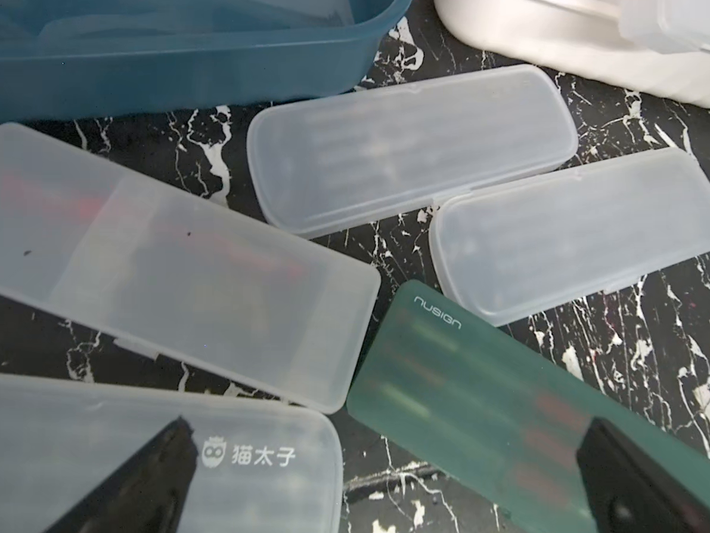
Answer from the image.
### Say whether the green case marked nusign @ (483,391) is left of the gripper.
No.

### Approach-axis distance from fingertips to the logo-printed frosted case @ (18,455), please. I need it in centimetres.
Approx. 4 centimetres.

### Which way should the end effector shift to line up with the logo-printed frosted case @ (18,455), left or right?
Left.

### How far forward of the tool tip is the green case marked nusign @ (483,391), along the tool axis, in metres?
Approx. 0.08 metres.

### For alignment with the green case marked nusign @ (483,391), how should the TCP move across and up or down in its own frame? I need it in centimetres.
Right 4 centimetres, down 8 centimetres.

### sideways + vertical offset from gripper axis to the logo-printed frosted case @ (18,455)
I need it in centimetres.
Left 15 centimetres, down 7 centimetres.

